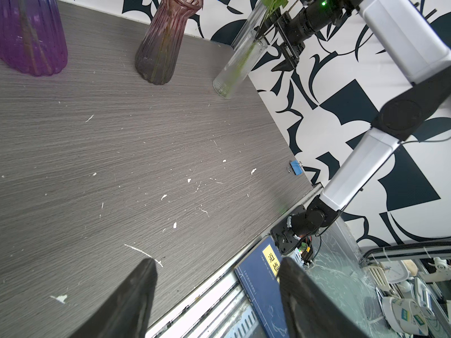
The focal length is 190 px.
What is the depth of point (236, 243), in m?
0.453
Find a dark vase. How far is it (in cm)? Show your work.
Location: (156, 54)
Opposite edges: (148, 29), (180, 43)
Size in the image = √((180 − 148)² + (43 − 29)²) = 35 px
Physical size ≈ 7.9 cm
Depth = focal length × physical size / size in the image = 190 × 7.9 / 35 = 42.9 cm
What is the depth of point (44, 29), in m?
0.316
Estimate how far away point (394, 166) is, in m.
0.630
